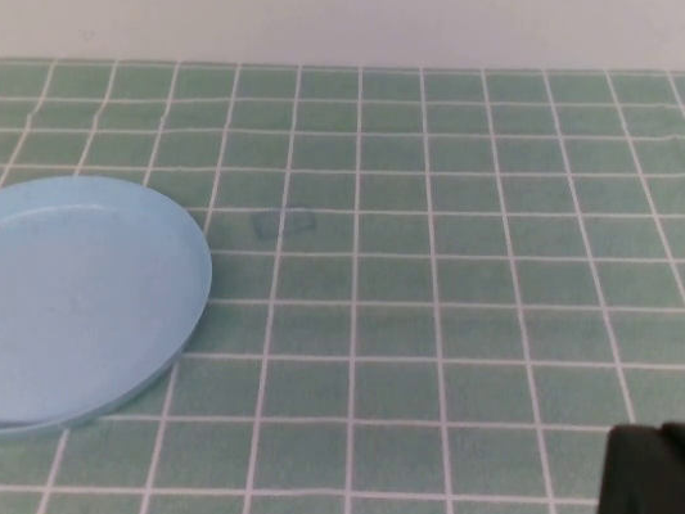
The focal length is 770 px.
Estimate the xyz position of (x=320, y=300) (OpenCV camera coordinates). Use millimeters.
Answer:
(-13, 25, 457)

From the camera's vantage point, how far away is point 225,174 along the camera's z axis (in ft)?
1.76

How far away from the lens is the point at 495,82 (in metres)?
0.61

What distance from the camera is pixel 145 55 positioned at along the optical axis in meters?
0.62

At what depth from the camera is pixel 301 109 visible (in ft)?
1.92

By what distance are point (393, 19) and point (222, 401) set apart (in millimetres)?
331

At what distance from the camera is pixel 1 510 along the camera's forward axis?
36.6 cm

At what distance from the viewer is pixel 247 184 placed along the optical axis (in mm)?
528

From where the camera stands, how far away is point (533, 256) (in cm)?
48.1

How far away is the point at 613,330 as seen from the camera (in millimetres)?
440

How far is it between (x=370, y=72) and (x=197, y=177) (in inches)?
6.88

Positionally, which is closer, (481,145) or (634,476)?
(634,476)

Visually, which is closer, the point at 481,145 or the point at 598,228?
the point at 598,228

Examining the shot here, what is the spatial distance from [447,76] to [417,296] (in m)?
0.23

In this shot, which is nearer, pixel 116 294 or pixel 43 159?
pixel 116 294

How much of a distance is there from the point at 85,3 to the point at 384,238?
300 millimetres

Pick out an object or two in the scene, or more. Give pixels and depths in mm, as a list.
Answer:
- blue plate (62, 296): 456 mm

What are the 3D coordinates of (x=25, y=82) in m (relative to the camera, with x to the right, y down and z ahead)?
(-0.245, -0.135, 0.608)
